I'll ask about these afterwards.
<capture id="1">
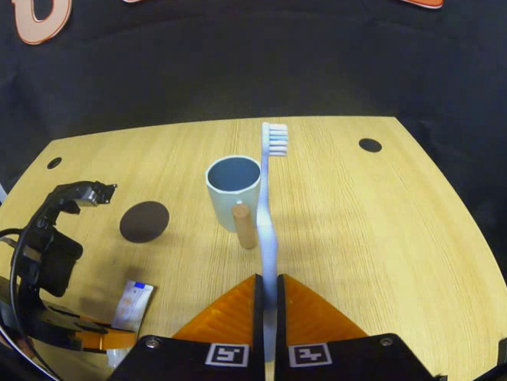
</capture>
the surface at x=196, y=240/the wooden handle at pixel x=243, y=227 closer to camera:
the wooden handle at pixel x=243, y=227
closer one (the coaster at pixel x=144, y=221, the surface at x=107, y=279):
the surface at x=107, y=279
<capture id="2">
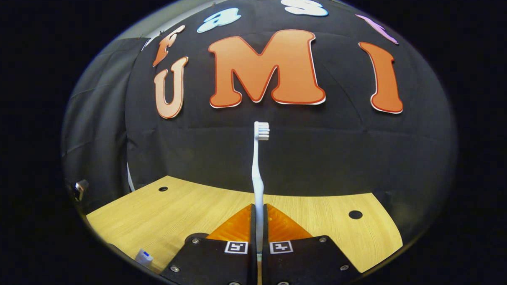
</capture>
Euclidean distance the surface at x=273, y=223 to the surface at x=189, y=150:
532 millimetres
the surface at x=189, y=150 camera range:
535 millimetres
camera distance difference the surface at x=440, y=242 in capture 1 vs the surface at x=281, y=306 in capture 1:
198 millimetres
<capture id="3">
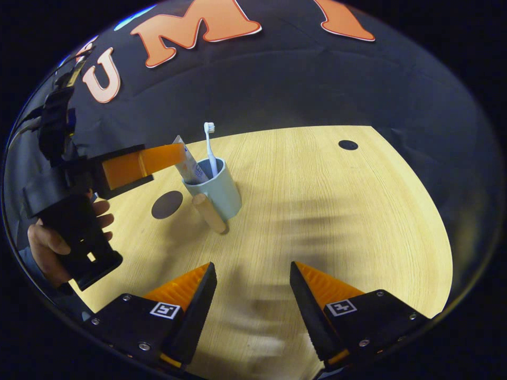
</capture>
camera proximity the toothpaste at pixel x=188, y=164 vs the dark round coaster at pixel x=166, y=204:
the toothpaste
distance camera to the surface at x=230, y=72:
351 millimetres
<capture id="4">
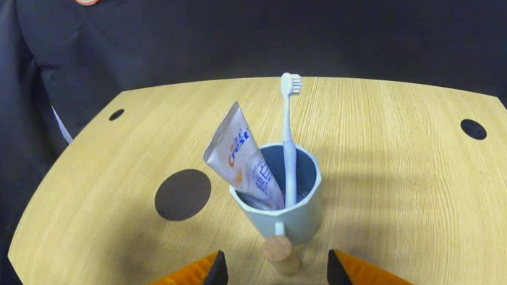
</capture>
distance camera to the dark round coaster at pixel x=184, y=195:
328 millimetres
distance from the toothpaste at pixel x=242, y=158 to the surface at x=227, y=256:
166 millimetres
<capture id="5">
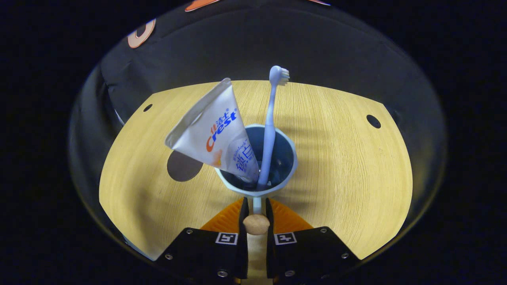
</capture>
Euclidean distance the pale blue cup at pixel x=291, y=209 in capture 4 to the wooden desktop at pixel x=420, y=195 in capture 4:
191 millimetres
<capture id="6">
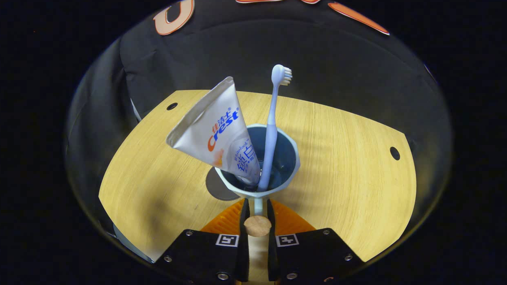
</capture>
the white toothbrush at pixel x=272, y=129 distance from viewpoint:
121 millimetres
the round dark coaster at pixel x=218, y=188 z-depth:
202 millimetres
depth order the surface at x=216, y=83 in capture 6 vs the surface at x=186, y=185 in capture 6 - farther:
the surface at x=216, y=83 in capture 6
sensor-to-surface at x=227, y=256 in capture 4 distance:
242 millimetres
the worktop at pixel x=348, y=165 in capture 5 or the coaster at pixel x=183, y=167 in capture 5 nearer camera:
the worktop
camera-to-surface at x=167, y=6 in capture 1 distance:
324 millimetres
